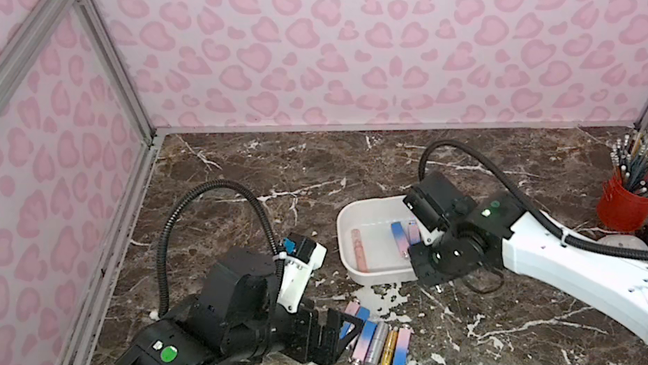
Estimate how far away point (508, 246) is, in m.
0.57
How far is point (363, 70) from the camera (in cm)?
115.7
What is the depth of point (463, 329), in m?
0.92
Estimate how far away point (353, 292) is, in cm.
97.3
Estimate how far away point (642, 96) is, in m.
1.22
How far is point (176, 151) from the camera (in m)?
1.20
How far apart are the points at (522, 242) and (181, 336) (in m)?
0.37
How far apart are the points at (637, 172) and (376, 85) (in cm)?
56.8
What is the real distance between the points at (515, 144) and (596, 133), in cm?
20.0
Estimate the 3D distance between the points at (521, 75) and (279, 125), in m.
0.58
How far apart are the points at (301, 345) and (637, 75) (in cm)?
97.7
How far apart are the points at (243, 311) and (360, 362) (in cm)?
38.8
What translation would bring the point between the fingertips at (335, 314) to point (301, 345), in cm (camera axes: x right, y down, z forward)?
-3.4, 1.0, -10.1
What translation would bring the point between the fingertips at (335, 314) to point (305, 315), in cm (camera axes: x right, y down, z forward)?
-2.9, -2.7, -10.3
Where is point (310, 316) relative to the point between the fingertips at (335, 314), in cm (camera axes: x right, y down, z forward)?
-2.4, -2.7, -10.7
